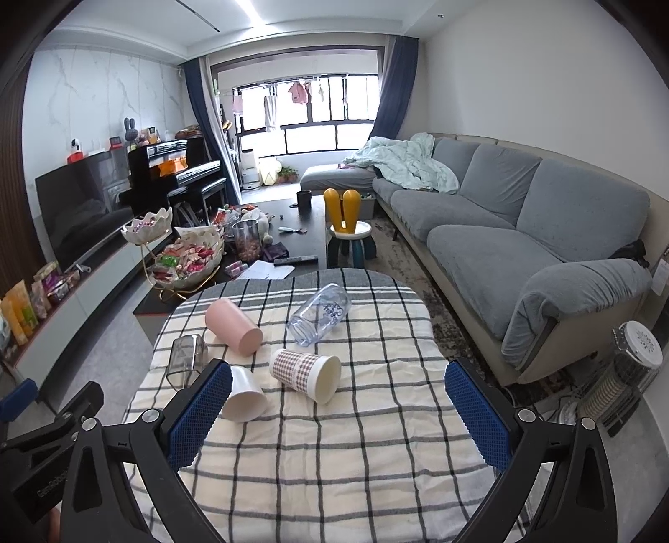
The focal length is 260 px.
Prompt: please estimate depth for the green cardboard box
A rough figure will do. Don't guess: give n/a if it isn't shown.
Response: n/a

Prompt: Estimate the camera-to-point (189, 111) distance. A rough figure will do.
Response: 249 cm or so.

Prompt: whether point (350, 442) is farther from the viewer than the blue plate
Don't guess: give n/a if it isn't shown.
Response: n/a

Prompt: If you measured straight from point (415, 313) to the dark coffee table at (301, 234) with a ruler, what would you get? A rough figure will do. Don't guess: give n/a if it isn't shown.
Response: That's roughly 75 cm.

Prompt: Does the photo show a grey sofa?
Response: yep

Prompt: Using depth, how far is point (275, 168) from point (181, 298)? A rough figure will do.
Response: Best guess: 424 cm.

